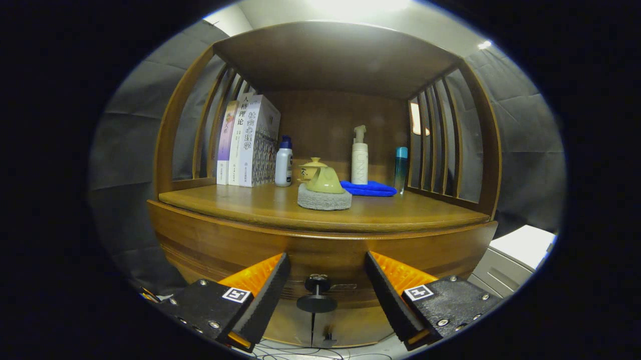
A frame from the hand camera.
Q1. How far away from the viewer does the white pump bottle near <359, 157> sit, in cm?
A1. 41.7 cm

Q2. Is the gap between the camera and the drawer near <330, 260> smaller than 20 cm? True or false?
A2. true

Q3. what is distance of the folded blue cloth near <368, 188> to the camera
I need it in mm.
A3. 340 mm

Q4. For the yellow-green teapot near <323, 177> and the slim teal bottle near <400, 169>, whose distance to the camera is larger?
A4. the slim teal bottle

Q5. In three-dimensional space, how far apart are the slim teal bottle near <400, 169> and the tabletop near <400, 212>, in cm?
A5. 24.8 cm

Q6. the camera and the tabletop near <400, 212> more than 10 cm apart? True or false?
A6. true

